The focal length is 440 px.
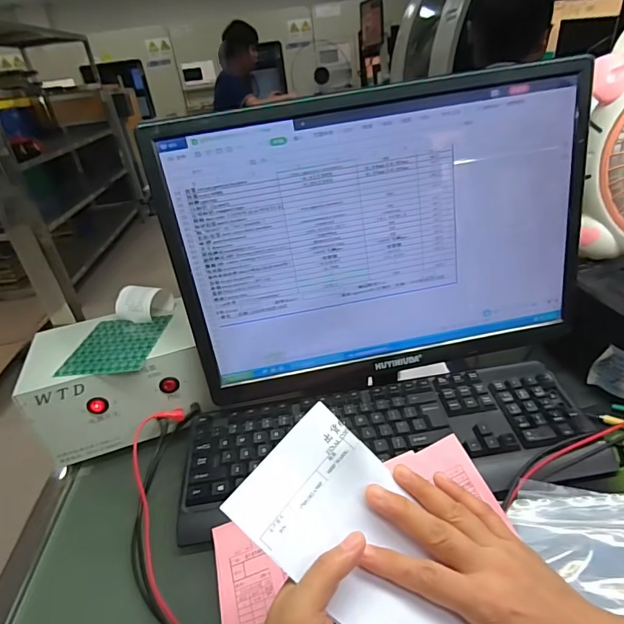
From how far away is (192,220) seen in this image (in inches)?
17.77

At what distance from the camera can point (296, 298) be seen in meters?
0.485

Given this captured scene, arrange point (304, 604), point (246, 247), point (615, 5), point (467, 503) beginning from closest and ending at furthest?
point (304, 604)
point (467, 503)
point (246, 247)
point (615, 5)

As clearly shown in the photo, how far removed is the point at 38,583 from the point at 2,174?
43.2 centimetres

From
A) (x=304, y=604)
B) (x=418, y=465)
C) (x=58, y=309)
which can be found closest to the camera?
(x=304, y=604)

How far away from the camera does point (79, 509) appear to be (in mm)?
480

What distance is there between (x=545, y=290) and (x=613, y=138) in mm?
180

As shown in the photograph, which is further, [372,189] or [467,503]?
[372,189]

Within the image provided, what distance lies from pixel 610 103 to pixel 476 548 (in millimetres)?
490

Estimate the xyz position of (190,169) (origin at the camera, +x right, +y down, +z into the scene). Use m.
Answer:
(-0.114, -0.134, 0.436)

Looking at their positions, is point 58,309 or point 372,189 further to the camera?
point 58,309

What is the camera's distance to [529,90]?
0.442 meters

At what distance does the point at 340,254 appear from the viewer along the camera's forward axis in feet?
1.555

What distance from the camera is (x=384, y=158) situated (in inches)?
17.64

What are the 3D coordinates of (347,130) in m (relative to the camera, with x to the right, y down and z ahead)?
(0.035, -0.171, 0.436)

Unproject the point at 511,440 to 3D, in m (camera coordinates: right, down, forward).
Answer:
(0.206, 0.133, 0.442)

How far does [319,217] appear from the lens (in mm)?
460

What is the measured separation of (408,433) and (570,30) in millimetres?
2252

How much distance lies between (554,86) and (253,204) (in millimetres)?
316

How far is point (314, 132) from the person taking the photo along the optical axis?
435mm

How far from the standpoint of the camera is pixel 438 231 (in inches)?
18.69

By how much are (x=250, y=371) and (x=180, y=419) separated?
117mm

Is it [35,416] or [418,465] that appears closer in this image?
[418,465]
